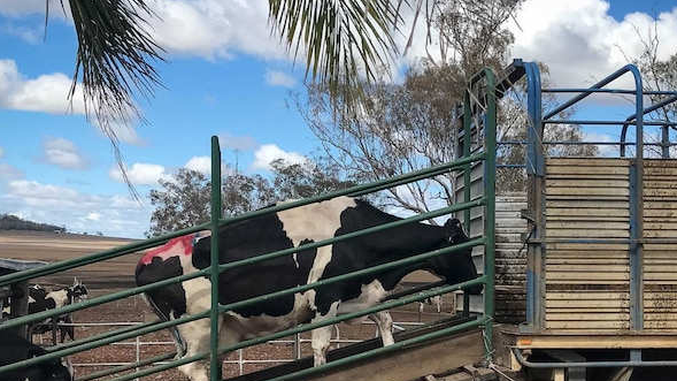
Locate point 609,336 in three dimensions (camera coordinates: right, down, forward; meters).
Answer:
(1.81, 0.97, 5.02)

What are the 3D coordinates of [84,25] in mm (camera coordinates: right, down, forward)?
(-1303, -843, 3992)

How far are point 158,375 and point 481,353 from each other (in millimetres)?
9165

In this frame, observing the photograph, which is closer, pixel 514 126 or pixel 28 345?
pixel 28 345

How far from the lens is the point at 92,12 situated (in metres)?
3.95

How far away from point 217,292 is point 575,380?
96.4 inches

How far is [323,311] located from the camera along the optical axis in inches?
223

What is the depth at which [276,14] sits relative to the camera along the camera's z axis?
3710 millimetres

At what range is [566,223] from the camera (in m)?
5.07

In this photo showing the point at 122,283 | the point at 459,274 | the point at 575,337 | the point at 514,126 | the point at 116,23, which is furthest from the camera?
the point at 122,283

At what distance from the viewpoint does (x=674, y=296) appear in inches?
199

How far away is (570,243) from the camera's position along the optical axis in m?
5.05

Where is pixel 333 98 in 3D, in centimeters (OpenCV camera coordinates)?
(-2, -46, 388)

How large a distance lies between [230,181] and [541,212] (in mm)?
27975

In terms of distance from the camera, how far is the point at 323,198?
198 inches

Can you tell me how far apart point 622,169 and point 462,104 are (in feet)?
6.00

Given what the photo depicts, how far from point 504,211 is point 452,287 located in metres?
1.48

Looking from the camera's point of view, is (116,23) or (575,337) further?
(575,337)

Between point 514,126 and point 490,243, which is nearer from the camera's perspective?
point 490,243

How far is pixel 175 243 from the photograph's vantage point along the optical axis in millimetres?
5885

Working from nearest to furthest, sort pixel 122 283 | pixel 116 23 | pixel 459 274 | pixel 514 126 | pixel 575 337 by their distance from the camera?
pixel 116 23
pixel 575 337
pixel 459 274
pixel 514 126
pixel 122 283

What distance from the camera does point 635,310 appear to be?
199 inches

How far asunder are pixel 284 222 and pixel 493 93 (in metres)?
1.86
